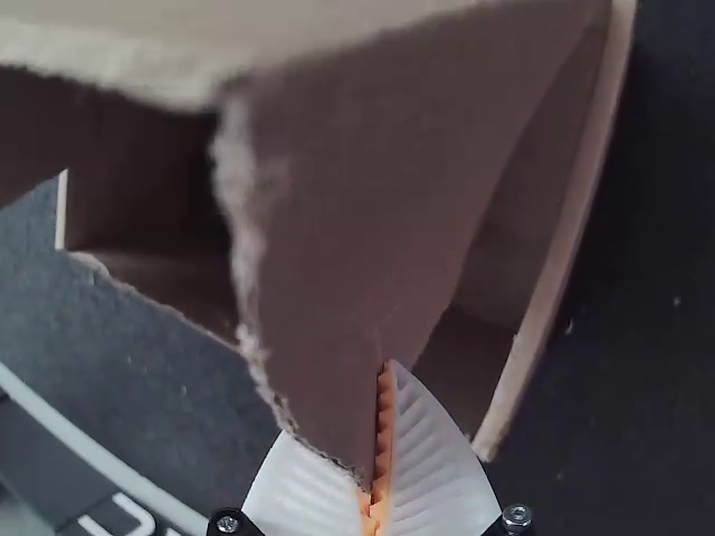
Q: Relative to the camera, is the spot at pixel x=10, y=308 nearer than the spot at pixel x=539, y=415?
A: No.
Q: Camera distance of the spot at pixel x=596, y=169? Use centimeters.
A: Approximately 12.7 centimetres.
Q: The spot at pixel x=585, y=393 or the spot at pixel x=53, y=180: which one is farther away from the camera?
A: The spot at pixel x=53, y=180.
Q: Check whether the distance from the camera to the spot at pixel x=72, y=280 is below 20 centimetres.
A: No.
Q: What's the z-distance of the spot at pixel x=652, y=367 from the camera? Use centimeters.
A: Approximately 21.4 centimetres.
